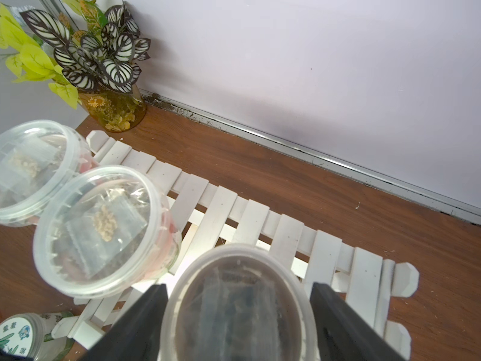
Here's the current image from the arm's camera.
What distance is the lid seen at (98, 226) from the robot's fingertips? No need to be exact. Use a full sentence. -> Right now, the lid seen at (98, 226) is 9 centimeters from the gripper tips.
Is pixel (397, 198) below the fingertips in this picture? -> No.
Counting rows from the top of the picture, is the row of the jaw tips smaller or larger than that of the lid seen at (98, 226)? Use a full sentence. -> The row number is larger for the jaw tips.
